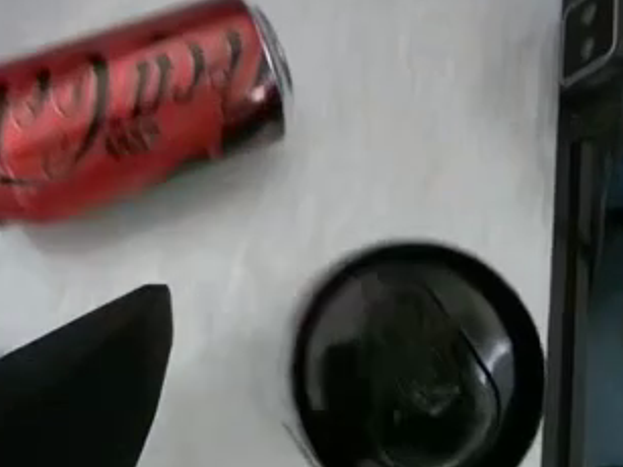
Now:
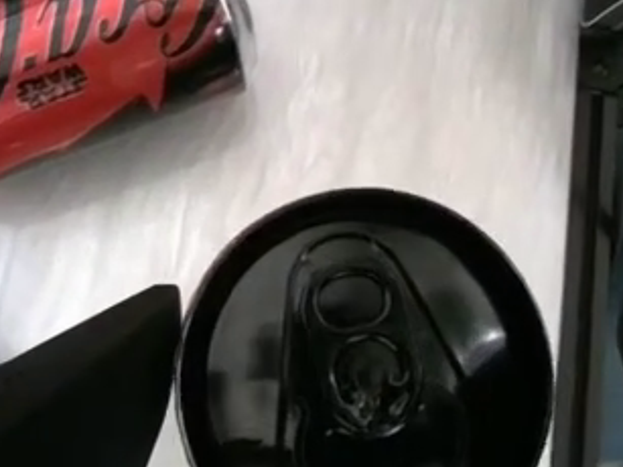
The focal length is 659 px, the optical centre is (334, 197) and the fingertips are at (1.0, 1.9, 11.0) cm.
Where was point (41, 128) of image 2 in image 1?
[120, 175]
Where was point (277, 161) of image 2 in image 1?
[306, 198]
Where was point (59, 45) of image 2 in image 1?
[141, 107]
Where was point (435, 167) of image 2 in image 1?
[439, 202]
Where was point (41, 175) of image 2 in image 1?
[111, 213]
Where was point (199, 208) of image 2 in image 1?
[242, 240]
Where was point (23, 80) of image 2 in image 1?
[110, 135]
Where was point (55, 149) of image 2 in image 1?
[129, 192]
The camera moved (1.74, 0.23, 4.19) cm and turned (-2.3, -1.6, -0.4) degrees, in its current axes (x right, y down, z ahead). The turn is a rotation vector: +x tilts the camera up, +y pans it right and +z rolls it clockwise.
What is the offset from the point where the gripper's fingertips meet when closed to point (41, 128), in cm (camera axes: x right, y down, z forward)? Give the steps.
Same point in image 1: (120, 175)
Lens distortion: small
Corrected for the turn = (120, 175) rotated by (2.3, 1.6, 0.4) degrees = (140, 147)
Shift in x = 140 - 41 = 99 px
Pixels from centre = 140 - 334 = -194 px
Depth = (focal length * move right - pixels from centre * move ahead) / shift = (659 * 1.74 - (-194) * 4.19) / 99 = (1146.66 - (-812.86)) / 99 = 1959.52 / 99 = 19.8 cm
Right of the camera = (x - centre x) * depth / focal length = (41 - 334) * 19.8 / 659 = -8.8 cm
Down from the camera = (y - centre y) * depth / focal length = (128 - 197) * 19.8 / 659 = -2.1 cm
From the fingertips = (right, down, depth) - fingertips = (-8.8, -2.1, 19.8) - (1.0, 1.9, 11.0) = (-9.8, -4.0, 8.8) cm
Between the fingers? no
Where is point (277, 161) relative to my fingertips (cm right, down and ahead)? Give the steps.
Same point in image 1: (306, 198)
Lens distortion: small
Corrected for the turn = (306, 198) rotated by (2.3, 1.6, 0.4) degrees = (324, 171)
Shift in x = 324 - 277 = 47 px
Pixels from centre = 324 - 334 = -10 px
Depth = (focal length * move right - pixels from centre * move ahead) / shift = (659 * 1.74 - (-10) * 4.19) / 47 = (1146.66 - (-41.9)) / 47 = 1188.56 / 47 = 25.3 cm
Right of the camera = (x - centre x) * depth / focal length = (277 - 334) * 25.3 / 659 = -2.2 cm
Down from the camera = (y - centre y) * depth / focal length = (161 - 197) * 25.3 / 659 = -1.4 cm
From the fingertips = (right, down, depth) - fingertips = (-2.2, -1.4, 25.3) - (1.0, 1.9, 11.0) = (-3.2, -3.3, 14.3) cm
Between the fingers? no
